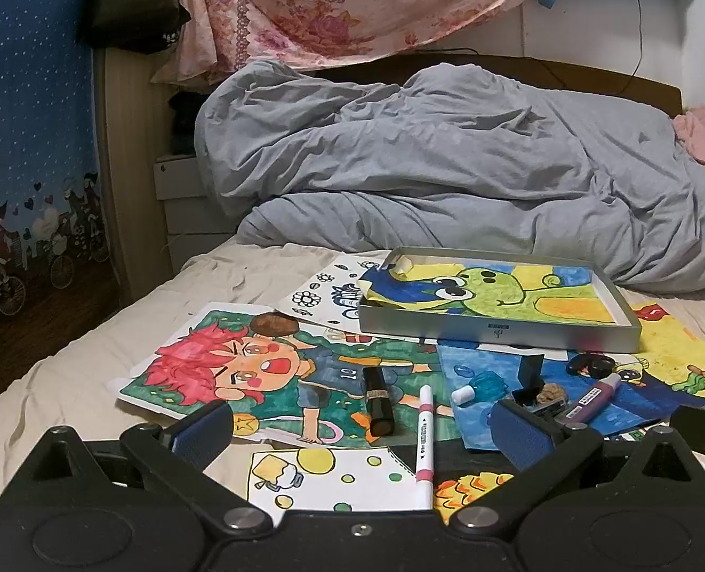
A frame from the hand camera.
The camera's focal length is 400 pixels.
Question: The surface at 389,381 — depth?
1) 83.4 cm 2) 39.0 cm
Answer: 2)

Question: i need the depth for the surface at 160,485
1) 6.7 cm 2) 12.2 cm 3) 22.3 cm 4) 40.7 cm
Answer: 1)

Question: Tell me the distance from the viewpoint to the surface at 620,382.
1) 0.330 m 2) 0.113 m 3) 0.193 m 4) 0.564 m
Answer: 1)

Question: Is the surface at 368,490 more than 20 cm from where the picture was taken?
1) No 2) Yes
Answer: 2)

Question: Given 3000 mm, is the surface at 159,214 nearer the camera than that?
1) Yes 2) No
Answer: 1)

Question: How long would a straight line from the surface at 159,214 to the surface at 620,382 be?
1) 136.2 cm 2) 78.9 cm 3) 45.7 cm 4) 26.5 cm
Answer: 1)

